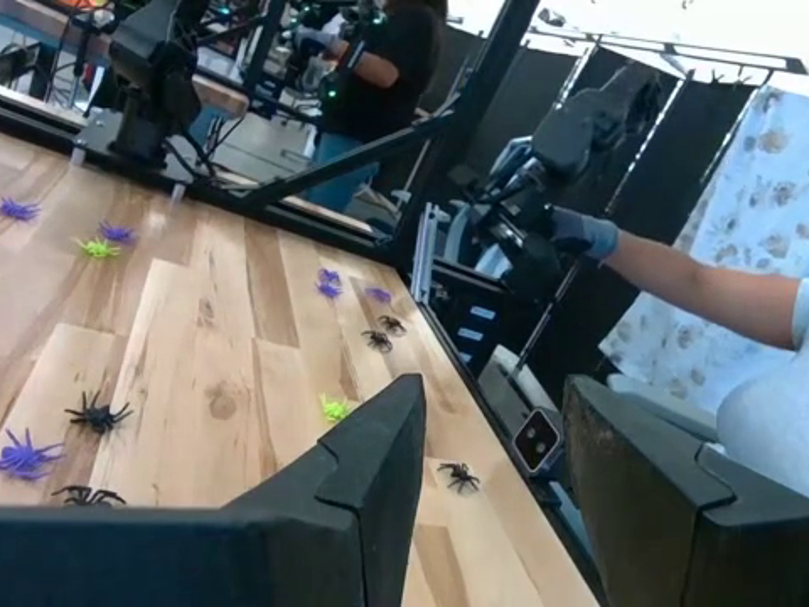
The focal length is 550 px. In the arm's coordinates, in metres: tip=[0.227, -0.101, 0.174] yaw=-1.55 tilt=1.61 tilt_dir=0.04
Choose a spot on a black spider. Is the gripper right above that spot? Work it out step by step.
Black spider: pixel (93, 415)
Spot straight below the gripper: below the image
Offset right in the image ≈ -0.150 m
Offset up in the image ≈ 0.181 m
Image right, in the arm's axes = (cos(yaw), sin(yaw)) = (cos(-1.55), sin(-1.55)) = (0.021, -1.000)
Image up, in the arm's axes = (-sin(yaw), cos(yaw)) = (1.000, 0.021)
Move = offset right × image right + offset up × image up = -0.150 × (0.021, -1.000) + 0.181 × (1.000, 0.021) = (0.178, 0.154) m
Target = tip + move = (0.227, -0.101) + (0.178, 0.154) = (0.405, 0.053) m
Distance to move = √(0.178² + 0.154²) = 0.235 m
Lined up (within 0.02 m)? 0.235 ≥ 0.02, so no
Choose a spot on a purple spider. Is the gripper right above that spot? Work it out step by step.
Purple spider: pixel (21, 461)
Spot straight below the gripper: below the image
Offset right in the image ≈ -0.156 m
Offset up in the image ≈ 0.133 m
Image right, in the arm's axes = (cos(yaw), sin(yaw)) = (cos(-1.55), sin(-1.55)) = (0.021, -1.000)
Image up, in the arm's axes = (-sin(yaw), cos(yaw)) = (1.000, 0.021)
Move = offset right × image right + offset up × image up = -0.156 × (0.021, -1.000) + 0.133 × (1.000, 0.021) = (0.130, 0.159) m
Target = tip + move = (0.227, -0.101) + (0.130, 0.159) = (0.357, 0.058) m
Distance to move = √(0.130² + 0.159²) = 0.205 m
Lined up (within 0.02 m)? 0.205 ≥ 0.02, so no
